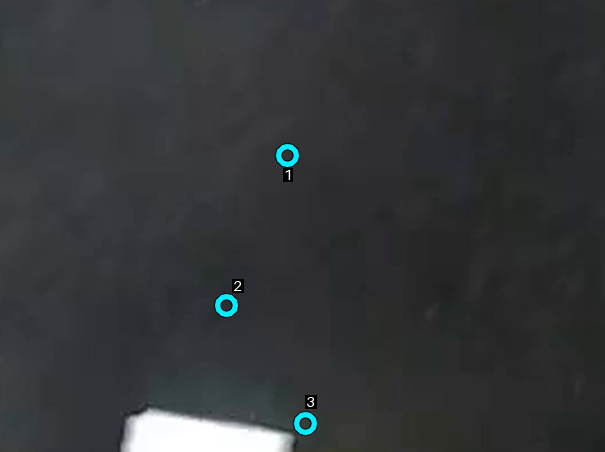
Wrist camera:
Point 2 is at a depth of 15.5 centimetres.
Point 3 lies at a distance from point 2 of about 2.3 centimetres.
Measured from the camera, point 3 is 16.0 centimetres away.
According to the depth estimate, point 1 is 16.0 centimetres from the camera.
